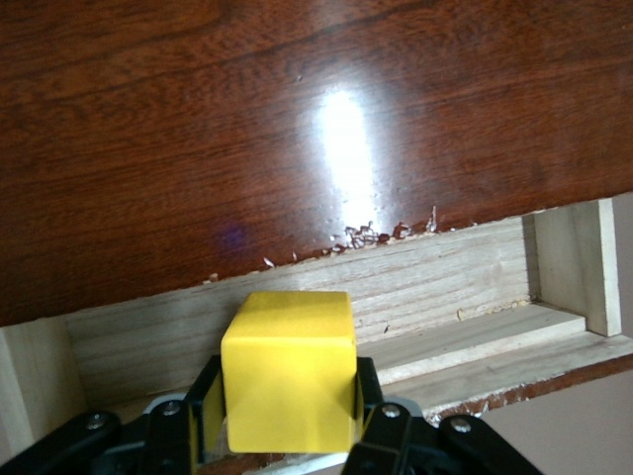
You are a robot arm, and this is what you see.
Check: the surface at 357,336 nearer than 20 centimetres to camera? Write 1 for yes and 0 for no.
0

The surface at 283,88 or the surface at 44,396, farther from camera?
the surface at 44,396

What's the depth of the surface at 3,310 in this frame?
13.2 centimetres

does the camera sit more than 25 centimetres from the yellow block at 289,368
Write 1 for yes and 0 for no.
0

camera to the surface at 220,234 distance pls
14.3 centimetres

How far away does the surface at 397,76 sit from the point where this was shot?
15.2 centimetres

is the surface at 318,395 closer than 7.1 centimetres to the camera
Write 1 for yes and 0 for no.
0

